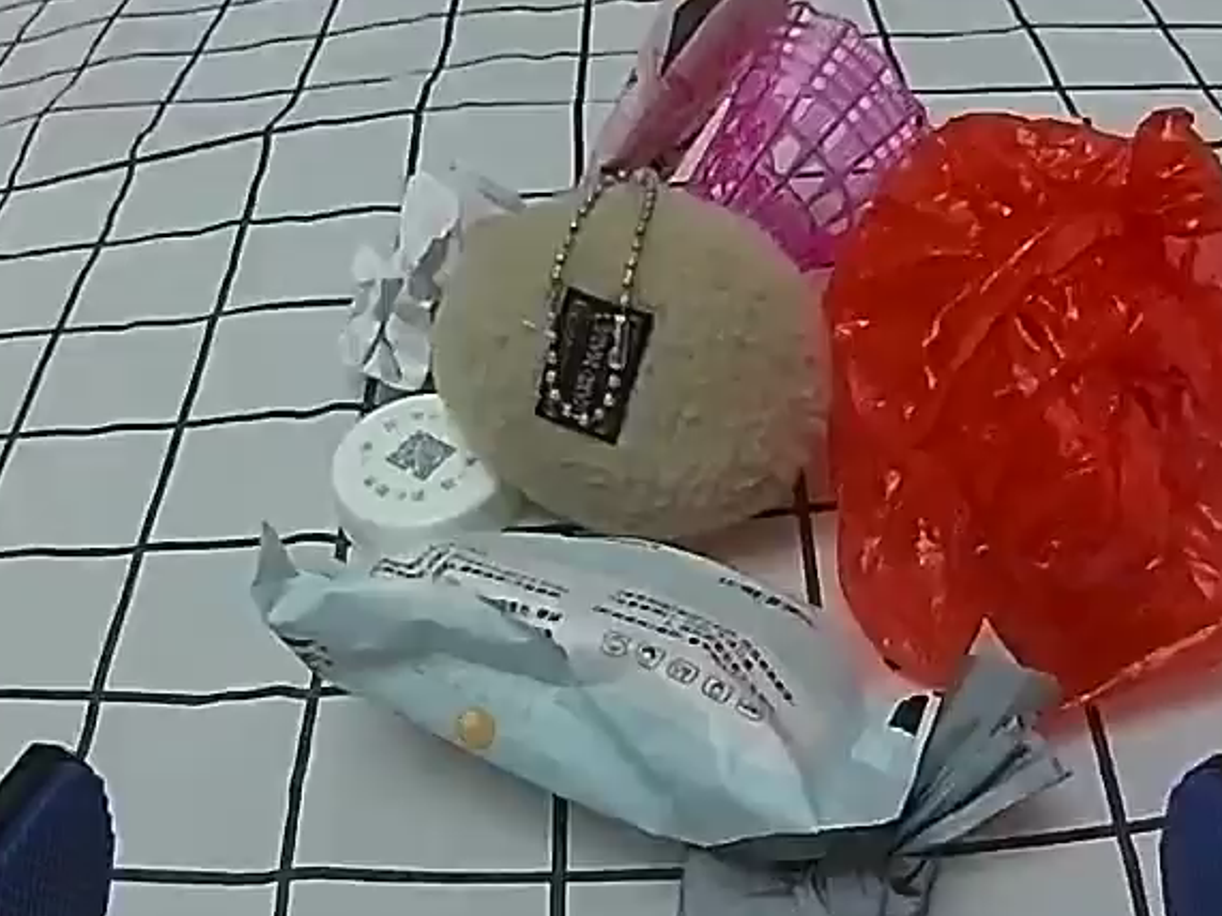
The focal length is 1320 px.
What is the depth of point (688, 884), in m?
0.189
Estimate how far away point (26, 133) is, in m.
0.407
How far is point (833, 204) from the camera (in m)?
0.272
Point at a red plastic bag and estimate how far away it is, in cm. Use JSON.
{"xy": [1083, 441], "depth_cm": 18.3}
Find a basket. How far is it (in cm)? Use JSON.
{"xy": [822, 114], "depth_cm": 26.8}
